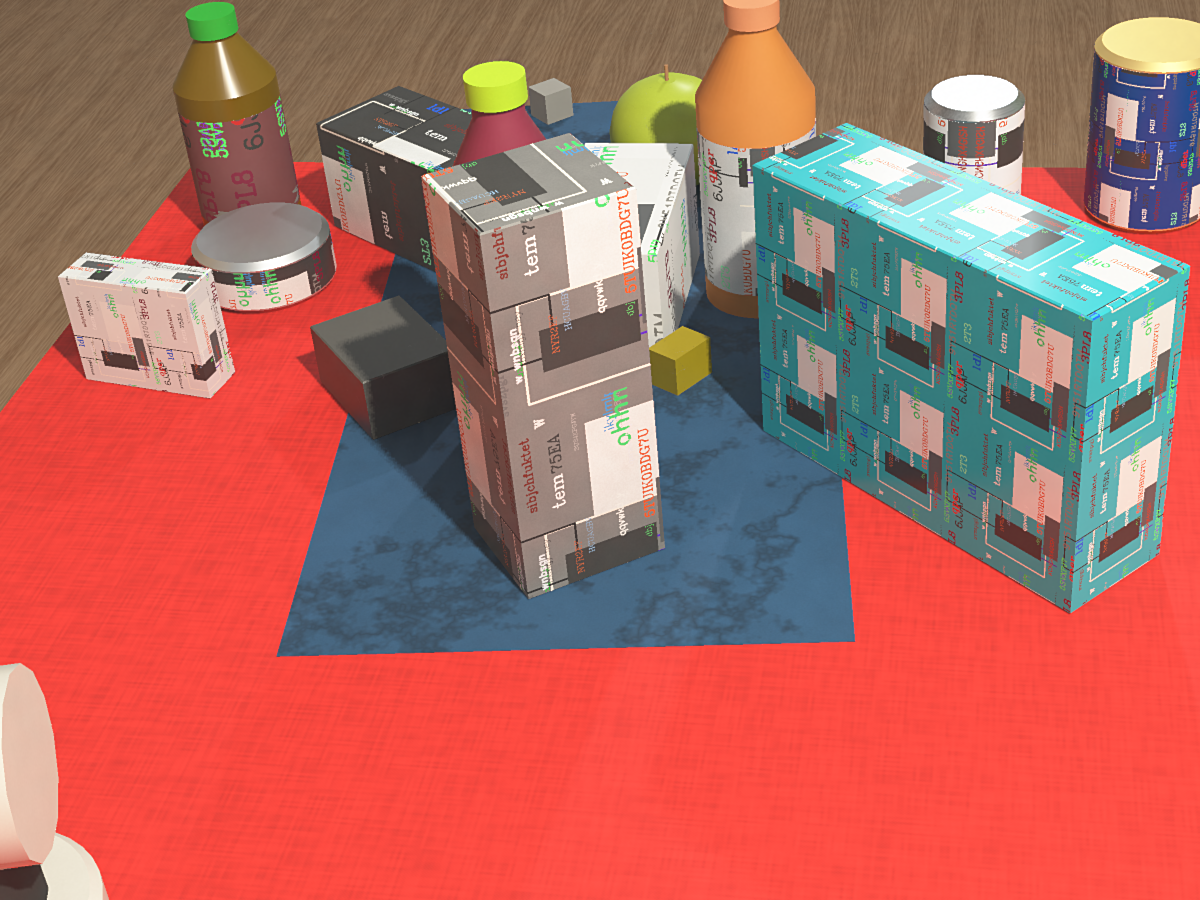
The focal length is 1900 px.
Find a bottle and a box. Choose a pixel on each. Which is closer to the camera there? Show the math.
Bottle: pixel (232, 118), depth ≈ 117.3 cm
Box: pixel (970, 357), depth ≈ 84.4 cm
Compare the depths: 84.4 < 117.3
Answer: box
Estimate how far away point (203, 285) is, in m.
1.051
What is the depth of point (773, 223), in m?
0.920
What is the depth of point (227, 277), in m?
1.135
